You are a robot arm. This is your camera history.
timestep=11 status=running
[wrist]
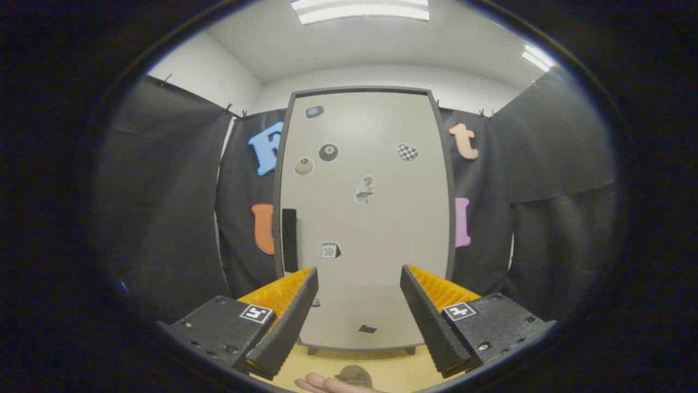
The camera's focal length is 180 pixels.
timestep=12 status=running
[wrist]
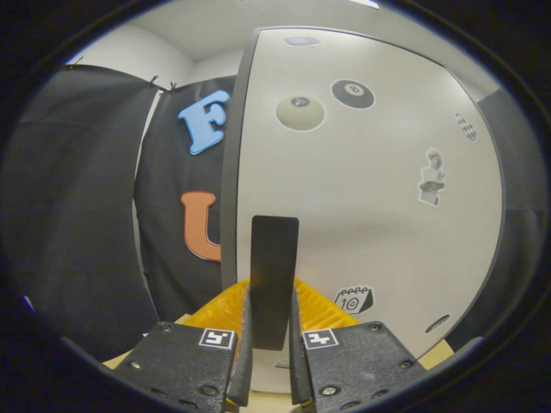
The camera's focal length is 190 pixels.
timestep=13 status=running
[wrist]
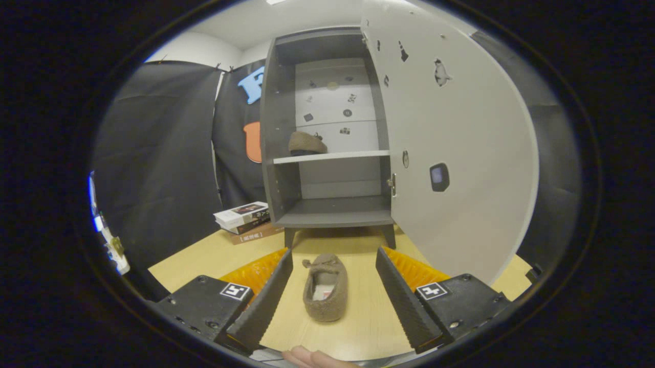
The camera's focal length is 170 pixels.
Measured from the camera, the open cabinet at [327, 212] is 20.2 in away.
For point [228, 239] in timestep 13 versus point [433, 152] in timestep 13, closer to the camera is point [433, 152] in timestep 13.
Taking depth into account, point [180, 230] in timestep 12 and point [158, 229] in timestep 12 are 5.0 in apart.
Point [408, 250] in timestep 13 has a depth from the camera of 17.0 in.
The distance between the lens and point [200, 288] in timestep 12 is 27.0 in.
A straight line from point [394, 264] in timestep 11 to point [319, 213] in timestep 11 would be 8.6 in long.
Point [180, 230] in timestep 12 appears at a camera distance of 27.8 in.
